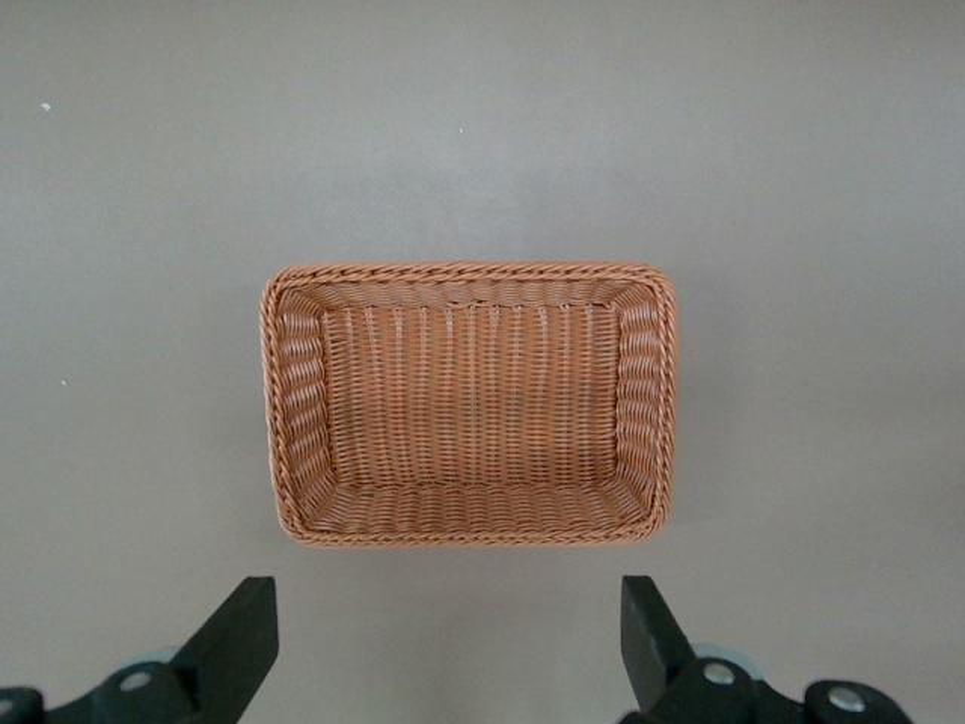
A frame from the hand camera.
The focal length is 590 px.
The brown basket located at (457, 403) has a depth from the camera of 54.5 centimeters.
